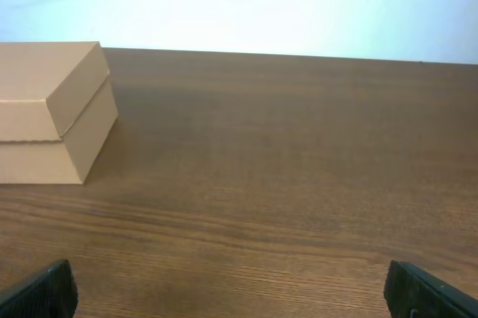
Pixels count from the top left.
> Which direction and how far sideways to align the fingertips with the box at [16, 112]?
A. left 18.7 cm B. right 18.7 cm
A
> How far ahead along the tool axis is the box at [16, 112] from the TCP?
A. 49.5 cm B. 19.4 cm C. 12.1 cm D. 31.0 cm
B
